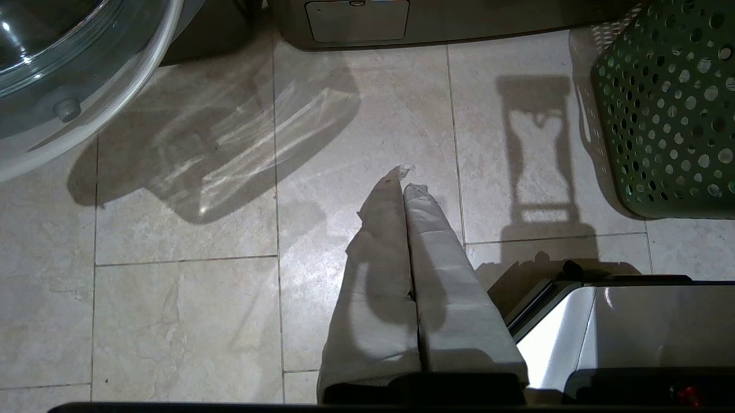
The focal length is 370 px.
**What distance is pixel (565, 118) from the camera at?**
704 mm.

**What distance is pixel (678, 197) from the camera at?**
532 mm.

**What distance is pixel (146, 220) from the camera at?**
682 mm.

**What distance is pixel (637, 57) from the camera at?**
574 mm.

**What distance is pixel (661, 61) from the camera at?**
535 mm.

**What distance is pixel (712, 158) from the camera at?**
462 mm.

